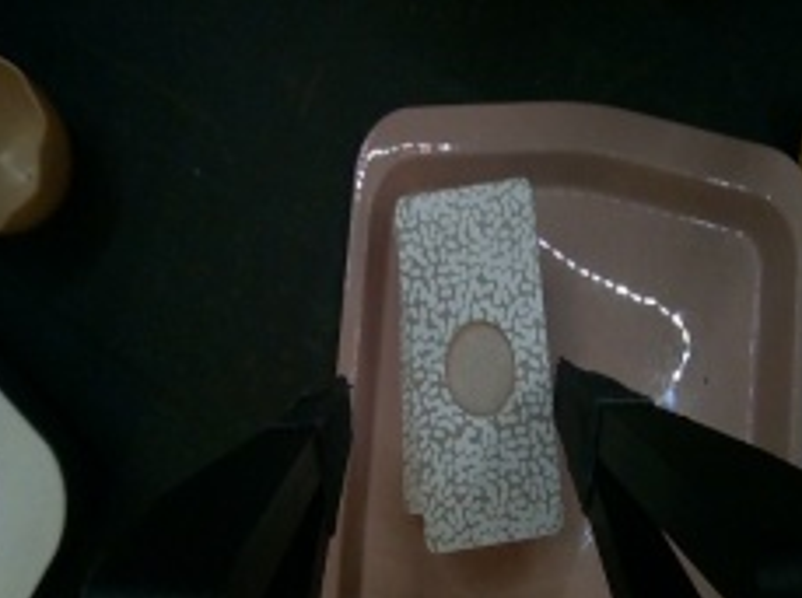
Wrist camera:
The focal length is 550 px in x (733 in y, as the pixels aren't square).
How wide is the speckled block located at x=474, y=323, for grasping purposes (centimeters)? The physical width of the speckled block located at x=474, y=323 comes out to 4.1 centimeters.
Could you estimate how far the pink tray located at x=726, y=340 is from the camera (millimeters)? Measured from the camera, the pink tray located at x=726, y=340 is 192 millimeters away.
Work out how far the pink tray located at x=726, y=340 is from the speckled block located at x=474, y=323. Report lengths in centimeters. The pink tray located at x=726, y=340 and the speckled block located at x=474, y=323 sit about 9.8 centimeters from each other.
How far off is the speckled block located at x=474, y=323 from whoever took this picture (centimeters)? The speckled block located at x=474, y=323 sits 15.7 centimeters from the camera.
